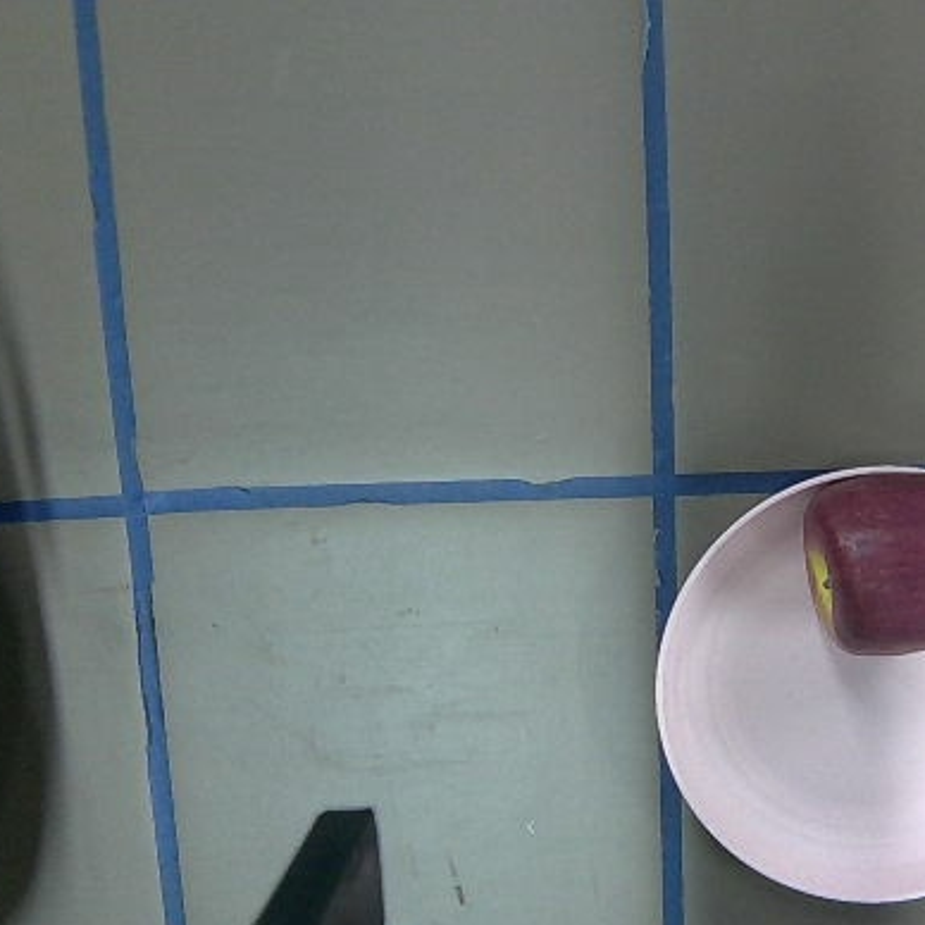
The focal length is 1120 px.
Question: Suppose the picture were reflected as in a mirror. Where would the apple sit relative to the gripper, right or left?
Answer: left

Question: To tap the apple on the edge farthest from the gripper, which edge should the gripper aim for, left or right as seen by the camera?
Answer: right

